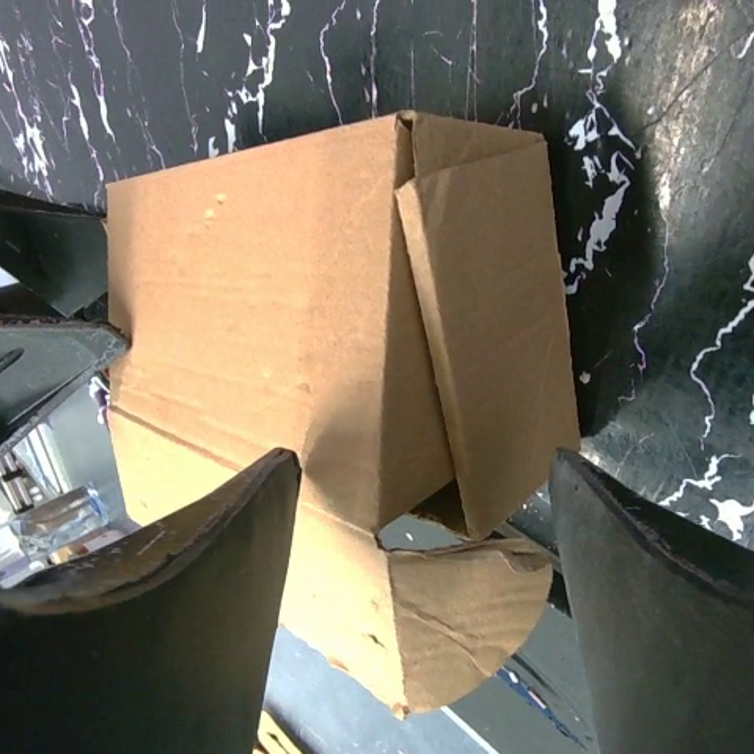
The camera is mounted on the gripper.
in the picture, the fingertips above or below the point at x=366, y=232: Below
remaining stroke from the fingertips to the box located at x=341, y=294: 25 millimeters
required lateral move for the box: Left
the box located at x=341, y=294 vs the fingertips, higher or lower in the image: Higher
